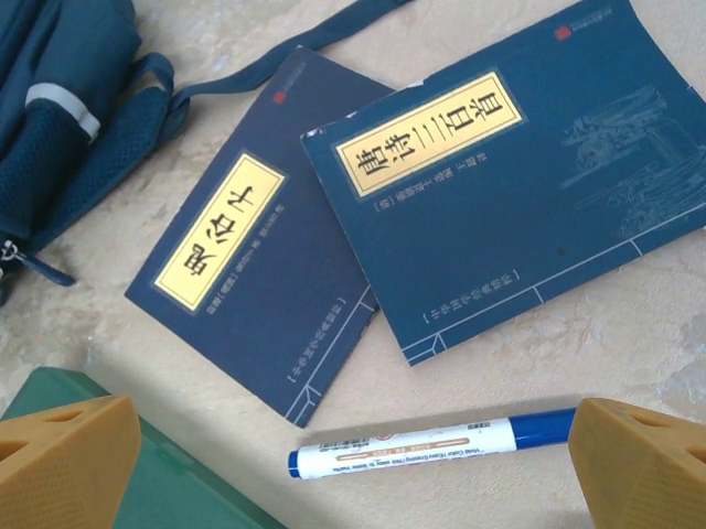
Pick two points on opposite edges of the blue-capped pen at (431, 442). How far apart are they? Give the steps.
True span ≈ 1.4 cm
Opposite edges: (430, 429), (434, 461)
Span in pixels = √((434 - 430)² + (461 - 429)²) = 32 px
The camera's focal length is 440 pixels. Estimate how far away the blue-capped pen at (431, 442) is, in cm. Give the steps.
Depth = focal length · true span / span in pixels = 440 · 1.4 / 32 = 19.2 cm
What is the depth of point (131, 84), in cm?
31.1
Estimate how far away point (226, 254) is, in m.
0.244
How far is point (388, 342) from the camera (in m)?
0.219
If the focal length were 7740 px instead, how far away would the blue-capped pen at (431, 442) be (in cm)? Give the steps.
Depth = focal length · true span / span in pixels = 7740 · 1.4 / 32 = 338.6 cm
